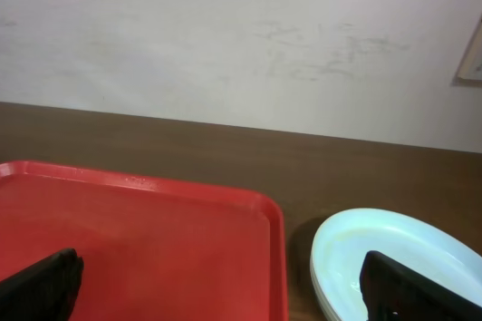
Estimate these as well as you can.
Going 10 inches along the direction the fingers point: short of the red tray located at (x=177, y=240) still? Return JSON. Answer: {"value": false}
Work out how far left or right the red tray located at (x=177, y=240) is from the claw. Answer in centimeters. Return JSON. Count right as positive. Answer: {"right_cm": -5}
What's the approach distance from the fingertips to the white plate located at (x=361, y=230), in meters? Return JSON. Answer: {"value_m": 0.20}
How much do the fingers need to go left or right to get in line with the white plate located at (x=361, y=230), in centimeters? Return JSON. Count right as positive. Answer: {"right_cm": 16}
